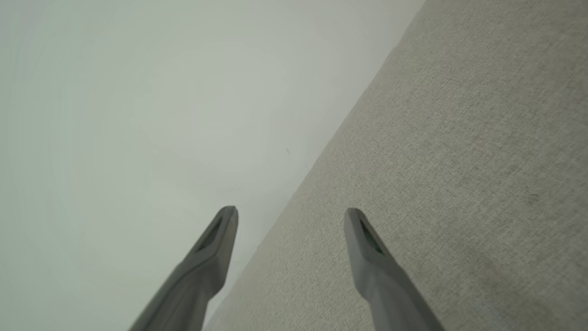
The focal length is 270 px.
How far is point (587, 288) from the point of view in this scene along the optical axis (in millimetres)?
101

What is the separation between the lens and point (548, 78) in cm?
15.4

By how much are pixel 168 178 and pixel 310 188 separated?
39.6 cm

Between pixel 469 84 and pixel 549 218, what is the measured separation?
119mm

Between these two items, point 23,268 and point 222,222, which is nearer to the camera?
point 222,222

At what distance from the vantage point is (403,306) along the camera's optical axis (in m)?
0.067

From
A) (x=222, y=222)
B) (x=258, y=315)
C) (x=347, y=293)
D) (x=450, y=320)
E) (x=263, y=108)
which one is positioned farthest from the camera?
(x=263, y=108)

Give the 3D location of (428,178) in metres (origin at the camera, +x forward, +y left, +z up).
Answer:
(0.194, -0.095, -0.010)

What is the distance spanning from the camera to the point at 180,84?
54.1 centimetres

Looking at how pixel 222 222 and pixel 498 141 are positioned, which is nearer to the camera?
pixel 222 222

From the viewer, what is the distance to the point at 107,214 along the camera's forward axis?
649 millimetres

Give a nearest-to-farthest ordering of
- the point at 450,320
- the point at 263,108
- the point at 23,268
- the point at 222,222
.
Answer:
the point at 222,222 < the point at 450,320 < the point at 263,108 < the point at 23,268

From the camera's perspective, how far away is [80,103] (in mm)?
537

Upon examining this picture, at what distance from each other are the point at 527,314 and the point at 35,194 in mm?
858

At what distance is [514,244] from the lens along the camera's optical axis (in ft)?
0.427

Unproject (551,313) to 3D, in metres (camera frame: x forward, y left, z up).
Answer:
(0.107, -0.107, -0.061)

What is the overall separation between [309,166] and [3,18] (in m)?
0.635

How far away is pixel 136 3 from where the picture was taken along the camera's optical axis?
0.477 meters

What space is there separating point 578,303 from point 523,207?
47mm

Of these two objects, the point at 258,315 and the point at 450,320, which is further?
the point at 258,315

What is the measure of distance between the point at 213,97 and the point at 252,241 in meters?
0.378

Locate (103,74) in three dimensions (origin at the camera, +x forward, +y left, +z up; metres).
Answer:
(0.520, 0.365, 0.174)

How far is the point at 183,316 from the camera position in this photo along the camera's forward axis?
6.4cm
